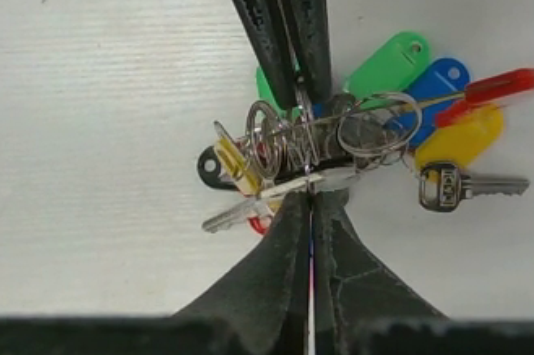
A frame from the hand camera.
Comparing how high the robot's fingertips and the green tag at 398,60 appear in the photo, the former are lower.
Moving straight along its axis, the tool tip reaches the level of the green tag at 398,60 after 123 mm.
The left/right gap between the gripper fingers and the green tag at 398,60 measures 37 mm to the right.
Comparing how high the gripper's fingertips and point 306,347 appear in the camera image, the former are higher.
